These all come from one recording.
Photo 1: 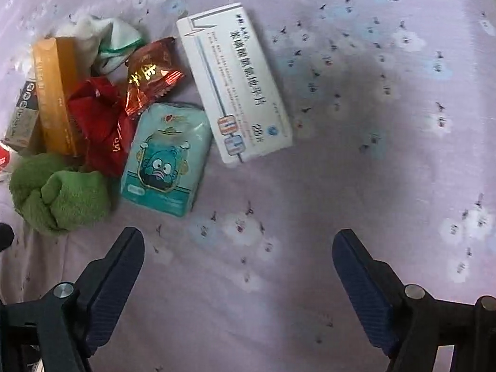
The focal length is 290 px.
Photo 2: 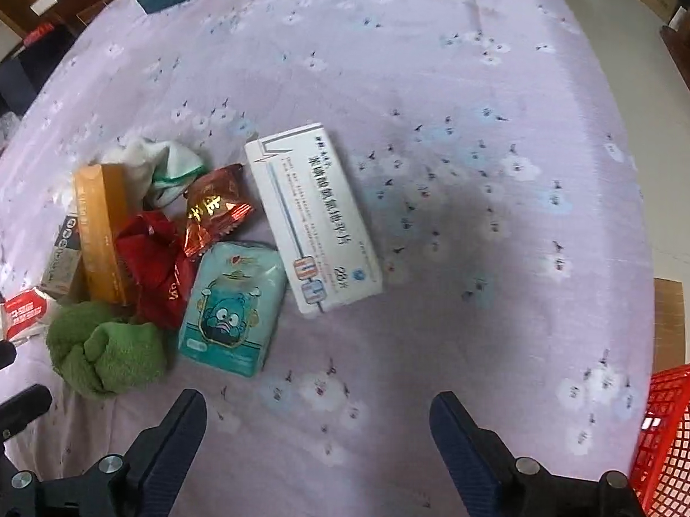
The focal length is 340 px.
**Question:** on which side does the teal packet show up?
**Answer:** Left.

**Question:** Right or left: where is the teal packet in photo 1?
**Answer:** Left.

